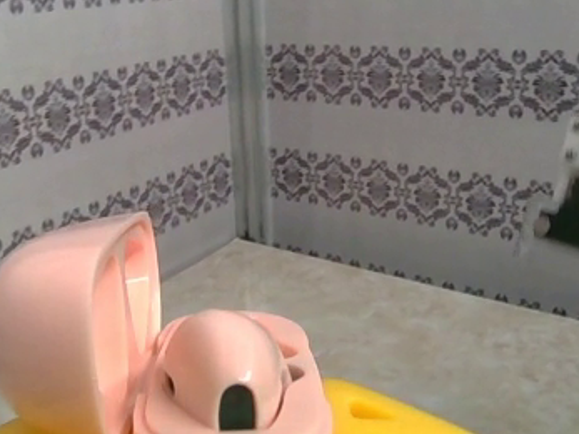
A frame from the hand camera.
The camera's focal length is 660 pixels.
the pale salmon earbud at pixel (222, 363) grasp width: 0.5 inches
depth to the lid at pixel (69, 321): 2.4 inches
